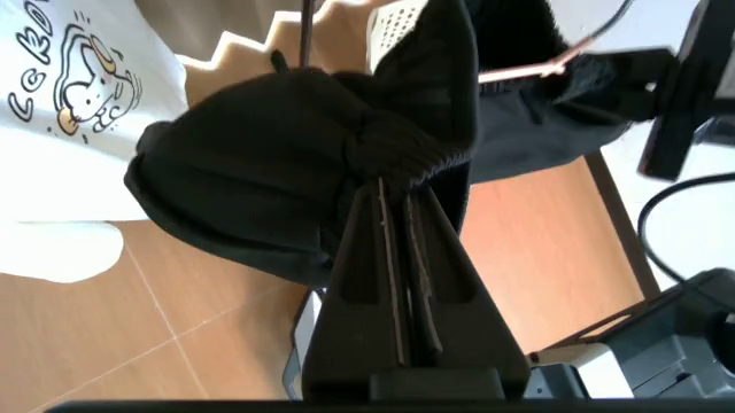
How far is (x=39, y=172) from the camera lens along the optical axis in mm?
389

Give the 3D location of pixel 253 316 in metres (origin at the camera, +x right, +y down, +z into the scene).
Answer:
(-0.377, 0.385, 1.287)

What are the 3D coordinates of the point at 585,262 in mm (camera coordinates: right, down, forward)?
(912, 238, 1526)

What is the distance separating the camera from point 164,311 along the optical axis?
49.08 inches

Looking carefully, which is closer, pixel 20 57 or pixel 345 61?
pixel 20 57

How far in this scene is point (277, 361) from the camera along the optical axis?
4.199 ft

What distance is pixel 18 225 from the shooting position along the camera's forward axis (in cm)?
36.8

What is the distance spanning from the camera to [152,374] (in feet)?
3.994

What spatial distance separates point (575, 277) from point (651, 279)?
11.68 inches

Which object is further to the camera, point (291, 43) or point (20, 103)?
point (291, 43)

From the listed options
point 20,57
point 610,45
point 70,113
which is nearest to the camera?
point 20,57

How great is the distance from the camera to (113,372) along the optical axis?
3.945 feet

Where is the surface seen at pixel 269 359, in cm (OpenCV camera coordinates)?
(-32.0, 53.2, 127.7)

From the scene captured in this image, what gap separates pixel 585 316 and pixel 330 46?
4.762 ft

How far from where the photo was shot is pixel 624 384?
440mm

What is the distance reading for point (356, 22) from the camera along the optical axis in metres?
1.386

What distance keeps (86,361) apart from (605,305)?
1.915 m

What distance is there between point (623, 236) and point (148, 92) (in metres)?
1.723

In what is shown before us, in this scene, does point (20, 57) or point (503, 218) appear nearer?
point (20, 57)

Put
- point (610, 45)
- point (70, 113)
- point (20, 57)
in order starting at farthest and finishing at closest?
point (610, 45) > point (70, 113) > point (20, 57)

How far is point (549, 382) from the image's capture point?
0.457 m

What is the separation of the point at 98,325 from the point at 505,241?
4.831 ft

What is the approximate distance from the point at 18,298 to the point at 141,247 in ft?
1.287
